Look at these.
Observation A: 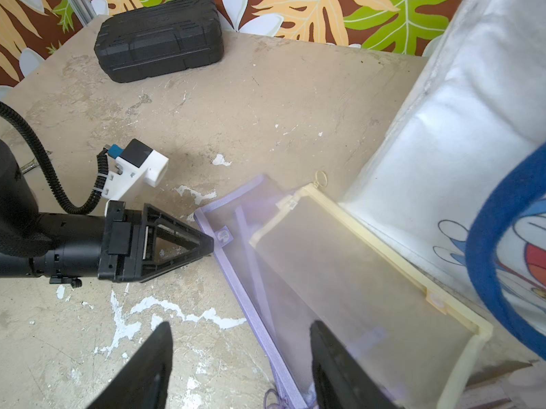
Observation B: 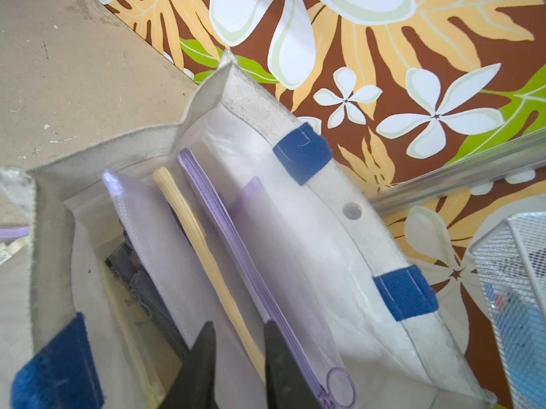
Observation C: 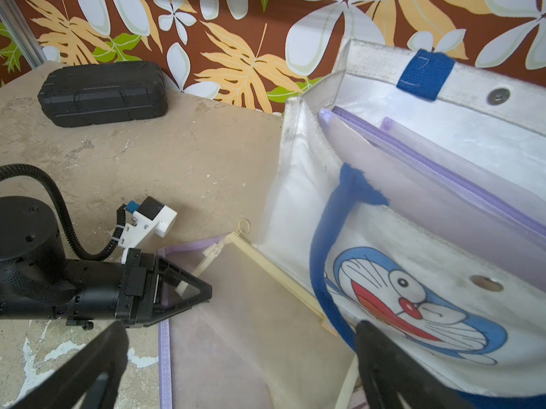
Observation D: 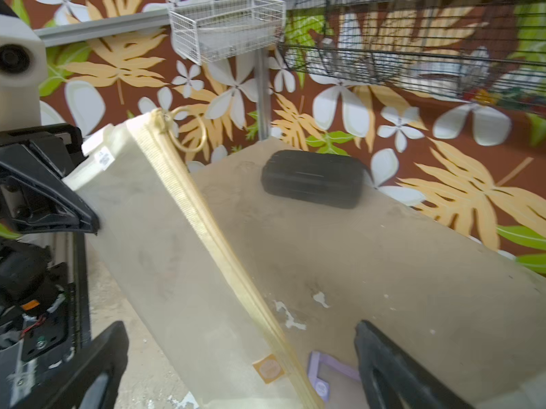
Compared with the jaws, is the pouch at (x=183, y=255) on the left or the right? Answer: Left, judging by the image.
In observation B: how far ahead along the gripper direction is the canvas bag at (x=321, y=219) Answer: 12.2 cm more.
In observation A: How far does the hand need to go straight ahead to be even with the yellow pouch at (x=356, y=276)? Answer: The yellow pouch at (x=356, y=276) is 14.0 cm ahead.
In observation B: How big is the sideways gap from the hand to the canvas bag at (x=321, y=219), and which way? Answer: Estimate: 7.4 cm to the right.
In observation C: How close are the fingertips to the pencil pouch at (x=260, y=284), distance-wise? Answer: Close to 24.0 cm.
